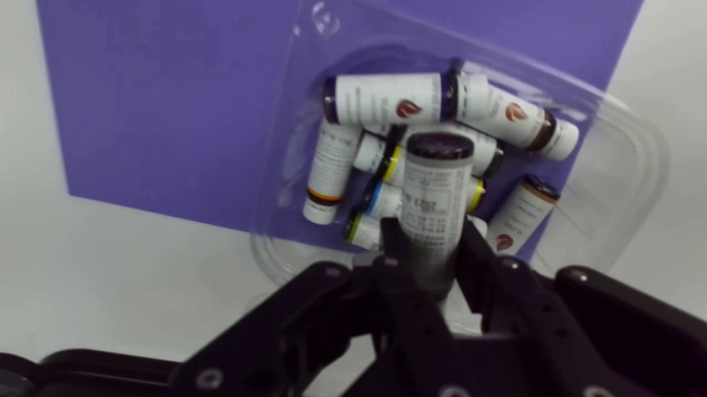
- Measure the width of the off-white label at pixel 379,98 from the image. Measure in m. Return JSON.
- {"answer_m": 0.023}
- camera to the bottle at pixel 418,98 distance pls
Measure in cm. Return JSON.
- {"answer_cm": 19.2}
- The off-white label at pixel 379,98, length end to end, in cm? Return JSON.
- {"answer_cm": 5.0}
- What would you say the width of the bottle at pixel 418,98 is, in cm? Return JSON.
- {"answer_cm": 2.4}
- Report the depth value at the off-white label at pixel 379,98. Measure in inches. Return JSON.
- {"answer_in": 7.6}
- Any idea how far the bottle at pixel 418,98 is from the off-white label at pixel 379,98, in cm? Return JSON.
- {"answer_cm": 1.9}
